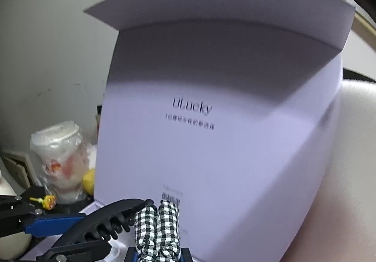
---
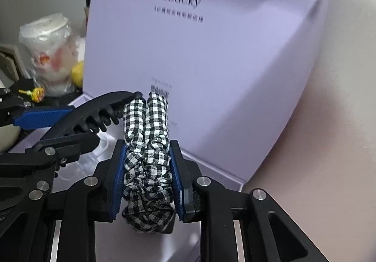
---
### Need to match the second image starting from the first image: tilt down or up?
down

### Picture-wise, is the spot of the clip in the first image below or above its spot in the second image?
below

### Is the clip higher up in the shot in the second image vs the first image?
yes

